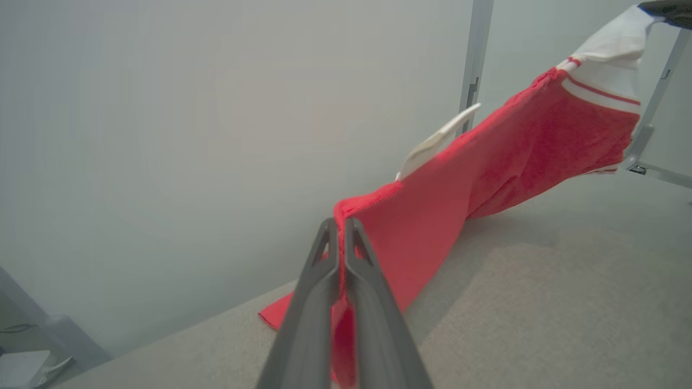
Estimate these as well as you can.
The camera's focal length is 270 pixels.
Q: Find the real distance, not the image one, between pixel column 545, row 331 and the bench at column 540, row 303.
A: 3 cm.
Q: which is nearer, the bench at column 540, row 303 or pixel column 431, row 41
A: The bench at column 540, row 303.
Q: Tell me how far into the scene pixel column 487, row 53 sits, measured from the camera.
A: 64 cm.
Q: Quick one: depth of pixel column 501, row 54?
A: 66 cm.
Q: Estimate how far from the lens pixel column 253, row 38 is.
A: 38 cm.
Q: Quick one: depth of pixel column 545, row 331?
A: 23 cm.
